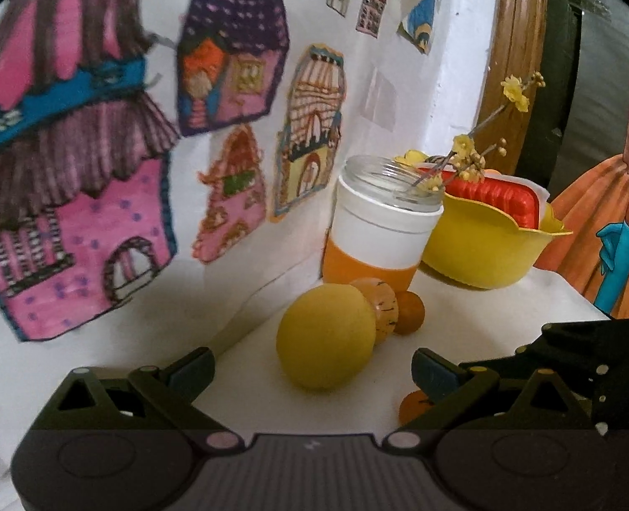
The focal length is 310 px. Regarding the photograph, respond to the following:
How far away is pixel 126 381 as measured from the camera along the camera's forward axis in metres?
0.08

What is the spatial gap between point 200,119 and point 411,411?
0.17 metres

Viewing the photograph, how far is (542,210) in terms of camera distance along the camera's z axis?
0.24 metres

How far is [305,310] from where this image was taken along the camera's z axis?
0.16 meters

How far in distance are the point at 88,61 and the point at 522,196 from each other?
0.32 m

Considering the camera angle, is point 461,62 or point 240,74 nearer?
point 240,74

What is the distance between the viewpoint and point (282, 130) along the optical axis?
14.2cm

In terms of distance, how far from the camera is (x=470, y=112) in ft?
1.22

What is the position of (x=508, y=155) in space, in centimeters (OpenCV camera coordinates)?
(27.8, -14.7, 36.3)

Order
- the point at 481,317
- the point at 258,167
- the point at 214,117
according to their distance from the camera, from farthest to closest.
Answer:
the point at 481,317 > the point at 258,167 > the point at 214,117

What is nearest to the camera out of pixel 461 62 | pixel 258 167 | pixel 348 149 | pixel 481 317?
pixel 258 167

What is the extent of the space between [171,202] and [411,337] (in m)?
0.20

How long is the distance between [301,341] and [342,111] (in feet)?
0.49

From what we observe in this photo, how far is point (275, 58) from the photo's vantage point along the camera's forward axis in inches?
4.43

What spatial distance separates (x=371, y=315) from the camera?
170mm

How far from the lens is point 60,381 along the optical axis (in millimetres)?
78

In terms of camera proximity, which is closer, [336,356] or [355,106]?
[336,356]

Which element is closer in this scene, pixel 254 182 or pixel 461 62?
pixel 254 182

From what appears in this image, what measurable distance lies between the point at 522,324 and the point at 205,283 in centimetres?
29.8

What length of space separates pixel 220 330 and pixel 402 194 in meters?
0.15

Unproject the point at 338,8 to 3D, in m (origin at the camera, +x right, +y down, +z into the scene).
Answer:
(0.014, -0.144, 0.136)

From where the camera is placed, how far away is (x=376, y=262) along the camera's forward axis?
217mm

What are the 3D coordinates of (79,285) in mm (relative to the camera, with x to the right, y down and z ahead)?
(-78, 9, 80)
